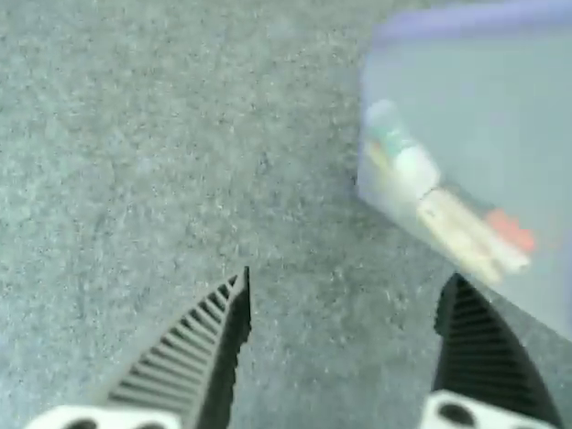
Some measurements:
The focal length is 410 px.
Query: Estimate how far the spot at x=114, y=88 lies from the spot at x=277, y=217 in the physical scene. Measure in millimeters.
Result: 169mm
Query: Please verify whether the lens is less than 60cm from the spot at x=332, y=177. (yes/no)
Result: Yes
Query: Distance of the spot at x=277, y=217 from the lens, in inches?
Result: 12.6in
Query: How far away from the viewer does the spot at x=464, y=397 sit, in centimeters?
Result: 8.0cm
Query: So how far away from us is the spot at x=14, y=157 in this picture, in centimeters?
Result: 31.5cm
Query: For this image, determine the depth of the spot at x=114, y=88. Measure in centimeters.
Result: 33.5cm
